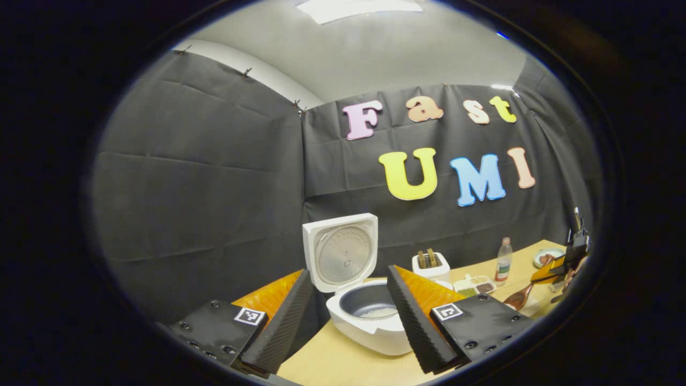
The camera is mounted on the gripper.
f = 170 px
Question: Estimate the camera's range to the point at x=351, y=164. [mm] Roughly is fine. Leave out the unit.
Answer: 1097

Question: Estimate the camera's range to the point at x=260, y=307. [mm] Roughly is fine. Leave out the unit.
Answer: 75

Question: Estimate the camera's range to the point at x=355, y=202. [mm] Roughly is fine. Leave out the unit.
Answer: 1048

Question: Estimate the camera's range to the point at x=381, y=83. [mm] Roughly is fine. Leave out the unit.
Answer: 2267

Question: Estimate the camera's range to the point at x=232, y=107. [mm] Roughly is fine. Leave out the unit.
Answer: 705

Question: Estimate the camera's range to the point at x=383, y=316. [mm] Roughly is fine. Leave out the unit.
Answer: 423

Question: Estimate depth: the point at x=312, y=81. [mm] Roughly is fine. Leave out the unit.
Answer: 2303

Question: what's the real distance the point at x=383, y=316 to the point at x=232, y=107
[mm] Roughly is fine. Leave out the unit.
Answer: 1320

